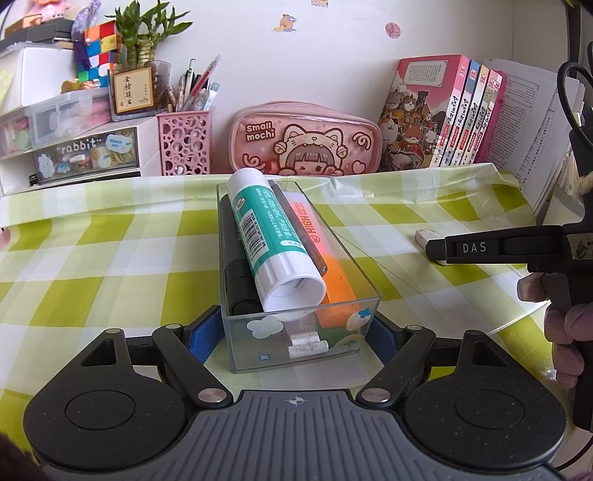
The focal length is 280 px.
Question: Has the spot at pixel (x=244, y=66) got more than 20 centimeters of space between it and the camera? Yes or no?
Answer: yes

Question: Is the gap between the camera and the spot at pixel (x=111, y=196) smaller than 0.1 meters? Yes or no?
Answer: no

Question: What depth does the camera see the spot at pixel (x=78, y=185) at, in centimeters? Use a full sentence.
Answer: The camera sees the spot at pixel (x=78, y=185) at a depth of 22.3 centimeters.

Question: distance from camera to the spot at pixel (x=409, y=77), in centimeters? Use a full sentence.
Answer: In camera coordinates, the spot at pixel (x=409, y=77) has a depth of 36.3 centimeters.

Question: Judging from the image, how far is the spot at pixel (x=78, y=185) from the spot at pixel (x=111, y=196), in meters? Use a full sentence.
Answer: The segment joining the spot at pixel (x=78, y=185) and the spot at pixel (x=111, y=196) has a length of 0.044 meters.

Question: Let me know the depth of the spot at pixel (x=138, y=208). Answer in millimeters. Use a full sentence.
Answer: The estimated depth of the spot at pixel (x=138, y=208) from the camera is 269 millimeters.

